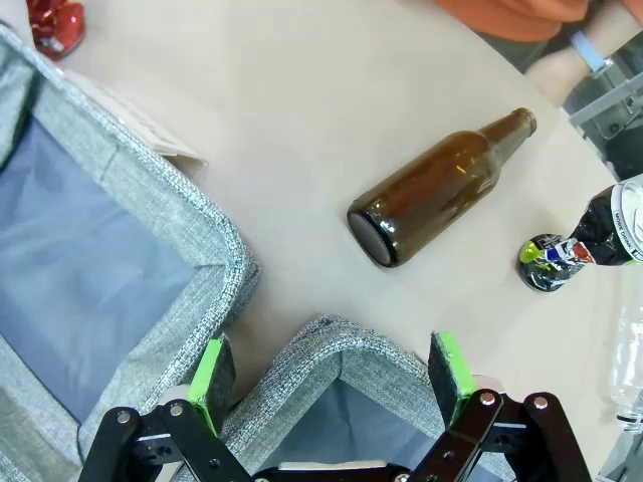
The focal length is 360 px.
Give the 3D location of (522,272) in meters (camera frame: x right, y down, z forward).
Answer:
(0.174, 0.022, 0.283)

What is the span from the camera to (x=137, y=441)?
0.260ft

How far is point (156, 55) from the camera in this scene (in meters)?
0.27

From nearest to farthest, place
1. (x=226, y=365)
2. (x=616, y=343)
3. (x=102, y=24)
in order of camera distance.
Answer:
(x=226, y=365) → (x=102, y=24) → (x=616, y=343)

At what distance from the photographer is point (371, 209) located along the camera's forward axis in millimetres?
227

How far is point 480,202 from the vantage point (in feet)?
0.96

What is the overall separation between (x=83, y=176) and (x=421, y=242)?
0.856 ft

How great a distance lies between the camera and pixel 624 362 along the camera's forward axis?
298mm

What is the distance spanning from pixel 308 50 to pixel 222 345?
0.869 ft

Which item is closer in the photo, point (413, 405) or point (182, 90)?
point (413, 405)

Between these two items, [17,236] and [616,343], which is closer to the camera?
[17,236]

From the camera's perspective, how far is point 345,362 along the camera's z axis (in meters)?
0.24

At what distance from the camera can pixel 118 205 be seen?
0.24 metres

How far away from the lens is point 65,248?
9.17 inches

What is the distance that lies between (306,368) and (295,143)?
0.581ft

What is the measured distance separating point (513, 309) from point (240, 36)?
340mm

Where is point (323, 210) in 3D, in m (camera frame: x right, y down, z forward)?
(0.000, -0.028, 0.271)

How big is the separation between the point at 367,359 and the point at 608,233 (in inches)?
7.34

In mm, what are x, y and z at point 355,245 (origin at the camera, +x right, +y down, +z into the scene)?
(24, -2, 271)

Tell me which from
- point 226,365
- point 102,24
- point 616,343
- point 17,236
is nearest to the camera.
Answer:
point 226,365

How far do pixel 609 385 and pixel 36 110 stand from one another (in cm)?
62.4

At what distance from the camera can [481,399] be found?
9.1 centimetres
